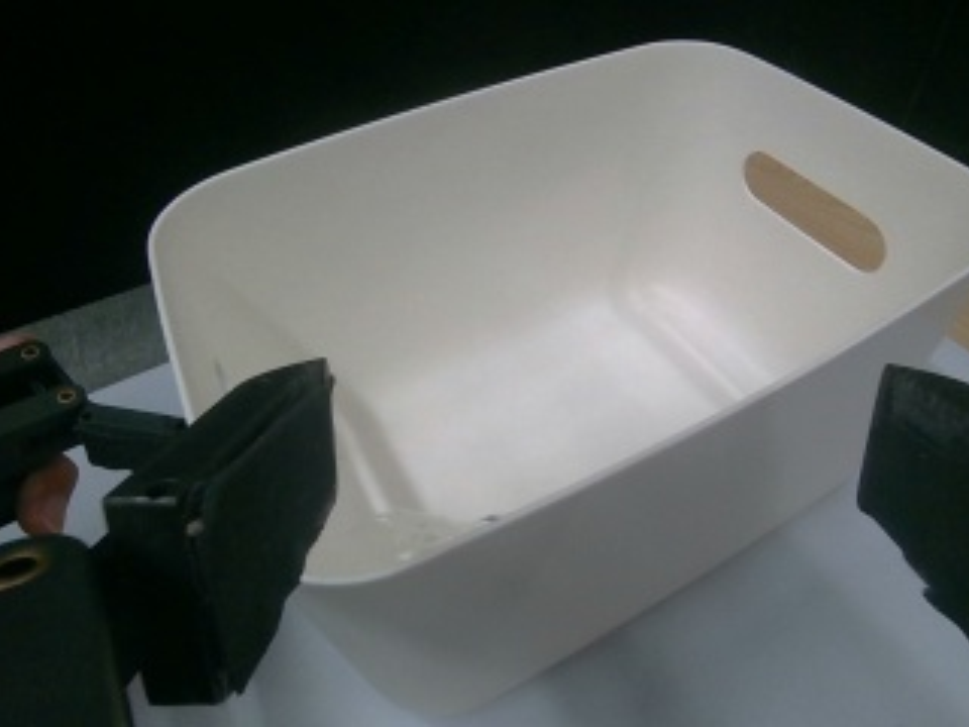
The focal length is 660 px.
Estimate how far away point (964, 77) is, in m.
1.191
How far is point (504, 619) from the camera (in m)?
0.190
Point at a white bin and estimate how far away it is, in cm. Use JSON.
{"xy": [679, 440], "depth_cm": 15.9}
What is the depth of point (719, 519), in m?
0.228
